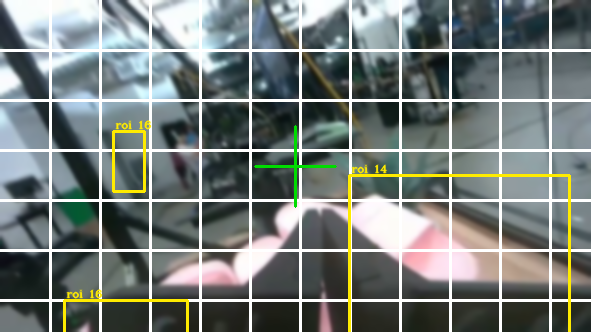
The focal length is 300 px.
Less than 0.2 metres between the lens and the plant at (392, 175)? No.
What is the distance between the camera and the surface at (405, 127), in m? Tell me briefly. Maybe 5.21 metres.
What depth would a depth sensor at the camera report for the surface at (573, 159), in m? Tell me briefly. About 2.29 metres from the camera.
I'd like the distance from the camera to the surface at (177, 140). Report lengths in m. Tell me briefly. Around 4.83 metres.
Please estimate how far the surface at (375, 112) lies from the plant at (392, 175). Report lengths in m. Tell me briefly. The distance is about 5.33 metres.
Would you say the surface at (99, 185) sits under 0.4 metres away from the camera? No.
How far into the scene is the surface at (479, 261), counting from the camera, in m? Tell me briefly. The surface at (479, 261) sits about 0.48 metres away.
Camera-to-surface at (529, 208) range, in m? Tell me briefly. Roughly 1.94 metres from the viewpoint.
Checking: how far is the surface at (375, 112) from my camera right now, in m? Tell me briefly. 5.52 metres, roughly.
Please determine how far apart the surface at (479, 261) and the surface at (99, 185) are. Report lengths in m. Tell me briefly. It's about 0.81 metres.
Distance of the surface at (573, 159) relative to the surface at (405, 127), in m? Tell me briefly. Best guess: 3.00 metres.
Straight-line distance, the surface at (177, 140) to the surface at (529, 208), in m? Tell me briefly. approx 4.54 metres
